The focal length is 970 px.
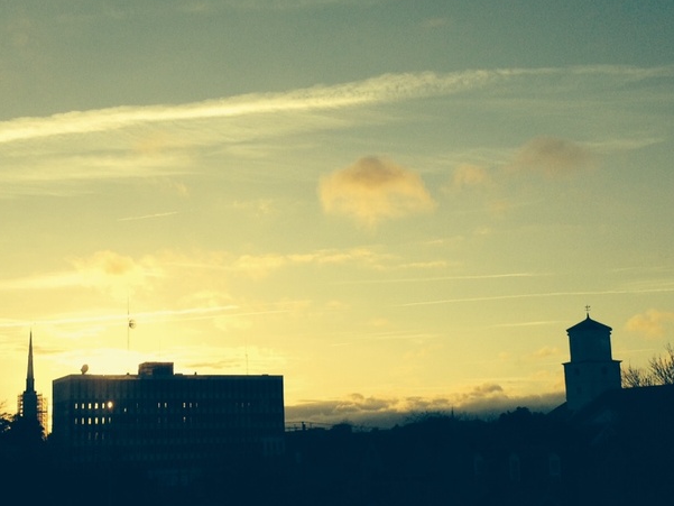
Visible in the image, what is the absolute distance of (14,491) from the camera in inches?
2290

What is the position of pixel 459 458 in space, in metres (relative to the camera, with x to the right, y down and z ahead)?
(9.33, 15.83, 75.80)

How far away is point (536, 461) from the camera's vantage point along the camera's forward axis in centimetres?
6585

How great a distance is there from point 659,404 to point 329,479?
27.7m

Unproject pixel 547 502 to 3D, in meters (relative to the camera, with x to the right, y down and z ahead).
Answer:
(11.06, 13.17, 52.36)

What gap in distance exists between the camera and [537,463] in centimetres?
6567

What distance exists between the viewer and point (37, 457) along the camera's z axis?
254 feet

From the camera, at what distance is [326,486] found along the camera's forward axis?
221ft

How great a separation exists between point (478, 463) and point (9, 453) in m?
37.1

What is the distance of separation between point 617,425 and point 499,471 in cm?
1341

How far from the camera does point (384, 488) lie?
58541mm

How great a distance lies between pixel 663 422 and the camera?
180 feet

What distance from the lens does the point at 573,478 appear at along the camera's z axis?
66.3 m

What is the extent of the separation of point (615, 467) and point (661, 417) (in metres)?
3.75

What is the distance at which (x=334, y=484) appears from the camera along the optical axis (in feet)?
226

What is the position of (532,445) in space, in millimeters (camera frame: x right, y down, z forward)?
(14061, 14034, 71966)
